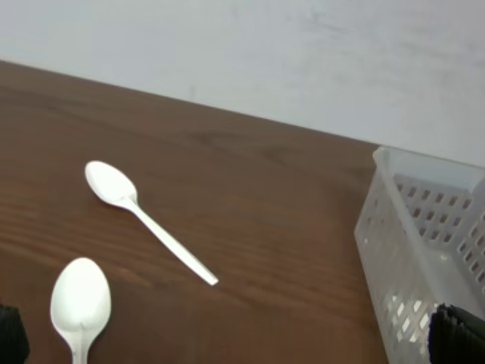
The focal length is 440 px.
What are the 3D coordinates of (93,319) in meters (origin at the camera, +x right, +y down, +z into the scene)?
(-0.096, 0.088, 0.273)

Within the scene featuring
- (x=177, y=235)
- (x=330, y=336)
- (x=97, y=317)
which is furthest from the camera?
(x=177, y=235)

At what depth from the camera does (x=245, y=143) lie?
544 millimetres

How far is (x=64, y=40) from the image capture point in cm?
57.7

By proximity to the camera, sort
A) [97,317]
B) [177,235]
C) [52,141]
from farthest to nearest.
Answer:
[52,141] > [177,235] > [97,317]

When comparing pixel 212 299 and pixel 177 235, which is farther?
pixel 177 235

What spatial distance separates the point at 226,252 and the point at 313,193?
0.153 meters

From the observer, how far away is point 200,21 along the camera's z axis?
55.6 cm

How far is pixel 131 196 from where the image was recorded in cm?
38.7

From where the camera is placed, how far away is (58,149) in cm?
43.9

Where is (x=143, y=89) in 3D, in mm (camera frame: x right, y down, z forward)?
(-141, -131, 607)

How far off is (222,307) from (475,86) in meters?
0.470

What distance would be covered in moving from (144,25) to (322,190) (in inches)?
12.35

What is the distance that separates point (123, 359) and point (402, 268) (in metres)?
0.196

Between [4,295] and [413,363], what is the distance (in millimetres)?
266

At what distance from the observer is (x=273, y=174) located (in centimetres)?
49.5

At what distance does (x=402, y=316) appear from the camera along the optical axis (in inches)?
11.76

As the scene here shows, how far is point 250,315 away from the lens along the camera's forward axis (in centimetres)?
31.7

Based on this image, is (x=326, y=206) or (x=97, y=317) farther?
(x=326, y=206)

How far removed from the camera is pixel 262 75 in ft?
1.931

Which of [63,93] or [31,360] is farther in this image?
[63,93]

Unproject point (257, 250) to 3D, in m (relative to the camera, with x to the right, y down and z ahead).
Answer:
(0.012, 0.059, 0.378)

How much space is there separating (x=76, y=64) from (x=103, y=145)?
0.197 m
